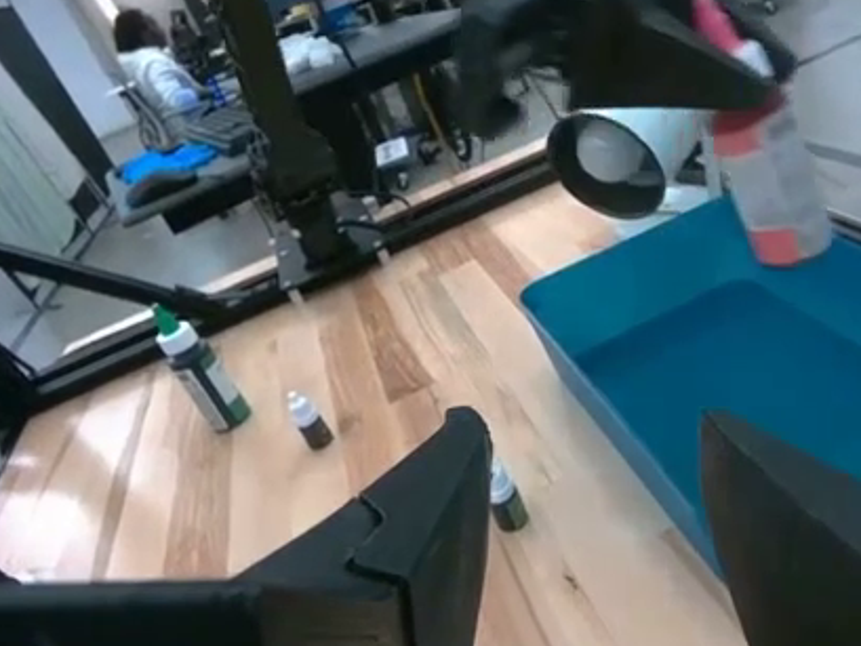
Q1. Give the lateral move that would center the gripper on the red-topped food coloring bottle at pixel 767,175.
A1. About 8.9cm right.

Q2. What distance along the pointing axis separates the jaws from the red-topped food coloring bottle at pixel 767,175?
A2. 19.7cm or so.

